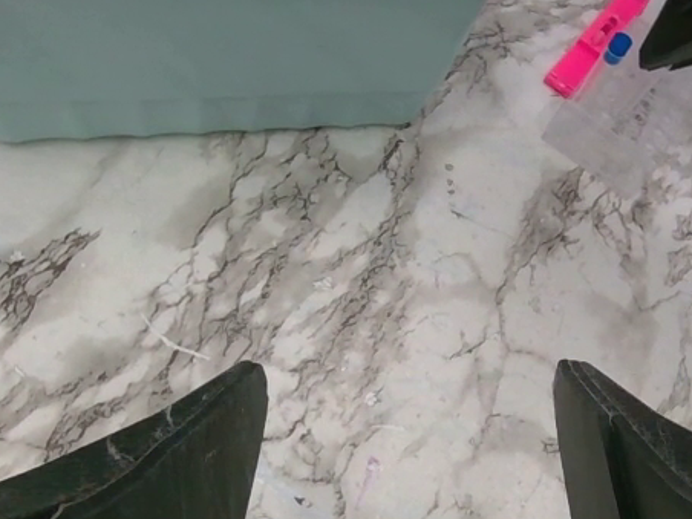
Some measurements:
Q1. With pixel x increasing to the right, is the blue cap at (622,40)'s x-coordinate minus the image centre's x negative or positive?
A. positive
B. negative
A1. A

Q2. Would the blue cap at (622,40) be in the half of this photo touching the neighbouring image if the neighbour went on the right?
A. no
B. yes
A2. B

